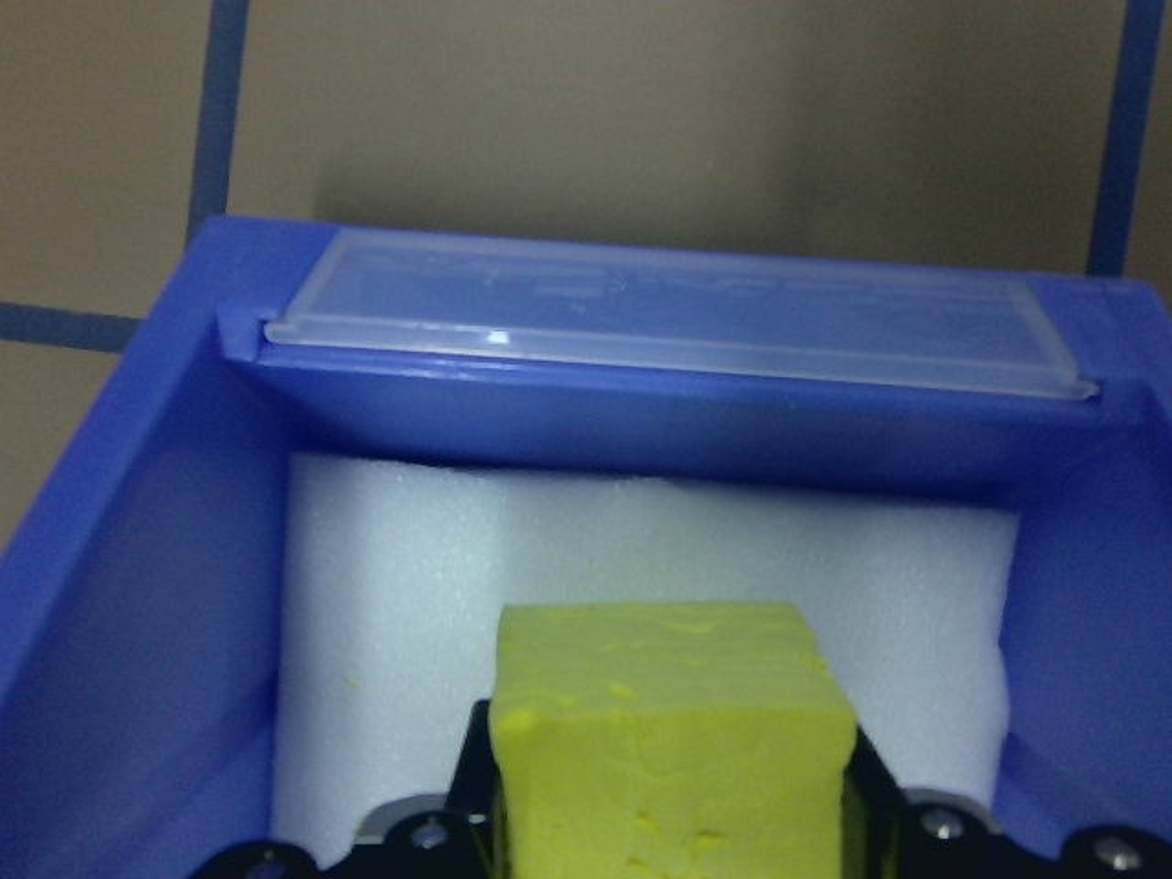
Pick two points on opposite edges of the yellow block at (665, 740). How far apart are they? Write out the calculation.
True span ≈ 5.6 cm
Endpoints: (493, 740), (854, 740)
Span in pixels = 854 - 493 = 361 px
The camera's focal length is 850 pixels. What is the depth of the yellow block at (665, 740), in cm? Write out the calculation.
Depth = focal length × true span / span in pixels = 850 × 5.6 / 361 = 13.2 cm
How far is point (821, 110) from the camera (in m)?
0.228
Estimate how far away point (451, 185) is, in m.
0.231
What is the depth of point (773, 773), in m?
0.133
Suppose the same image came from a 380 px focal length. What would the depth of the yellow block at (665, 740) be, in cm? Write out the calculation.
Depth = focal length × true span / span in pixels = 380 × 5.6 / 361 = 5.9 cm
